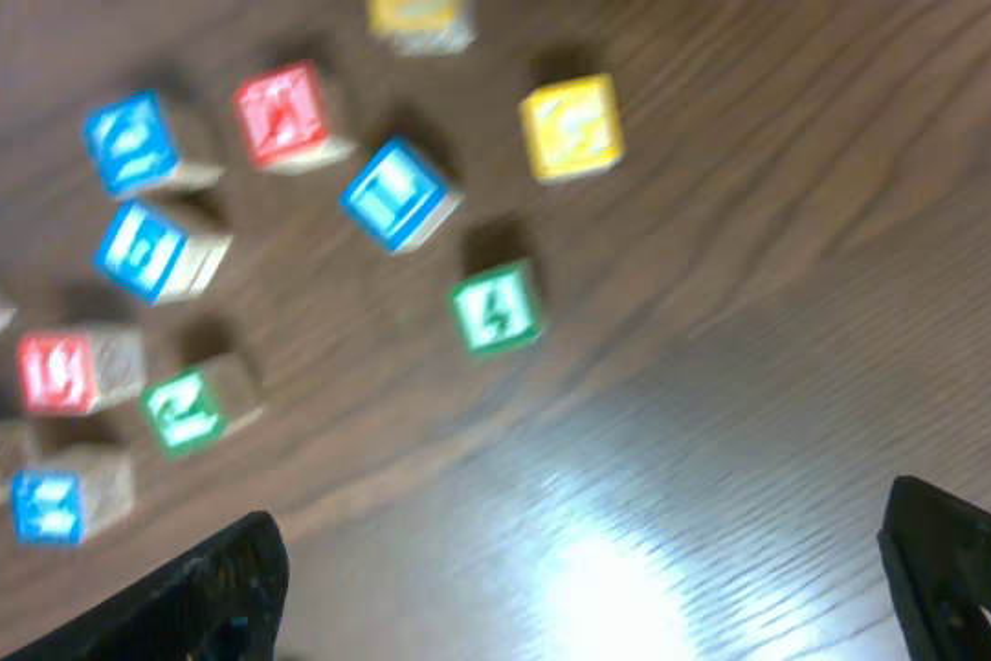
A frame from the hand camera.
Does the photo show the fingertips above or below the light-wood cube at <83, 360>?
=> below
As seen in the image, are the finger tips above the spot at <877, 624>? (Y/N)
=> Y
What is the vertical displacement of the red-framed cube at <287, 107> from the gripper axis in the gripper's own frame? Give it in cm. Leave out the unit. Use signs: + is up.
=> 5.4
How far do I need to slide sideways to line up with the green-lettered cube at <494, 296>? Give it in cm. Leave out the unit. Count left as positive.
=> 2.9
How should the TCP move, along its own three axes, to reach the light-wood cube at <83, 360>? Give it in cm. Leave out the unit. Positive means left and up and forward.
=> (20.3, -4.4, 14.6)
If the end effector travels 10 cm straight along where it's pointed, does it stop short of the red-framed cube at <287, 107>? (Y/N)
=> Y
